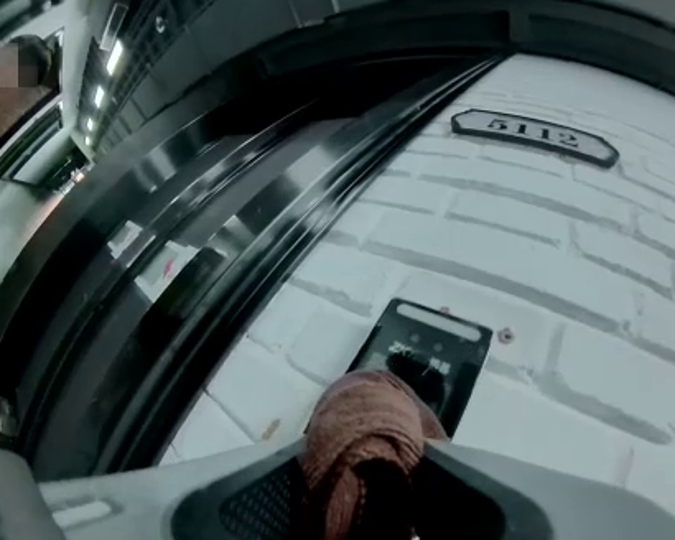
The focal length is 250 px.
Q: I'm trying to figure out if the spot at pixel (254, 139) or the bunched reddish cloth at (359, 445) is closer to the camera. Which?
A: the bunched reddish cloth at (359, 445)
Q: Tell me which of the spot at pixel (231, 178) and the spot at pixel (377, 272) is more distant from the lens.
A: the spot at pixel (231, 178)
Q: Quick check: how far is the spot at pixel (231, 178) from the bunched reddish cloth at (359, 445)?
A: approx. 1.173 meters
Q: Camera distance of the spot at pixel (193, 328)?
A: approx. 0.196 meters
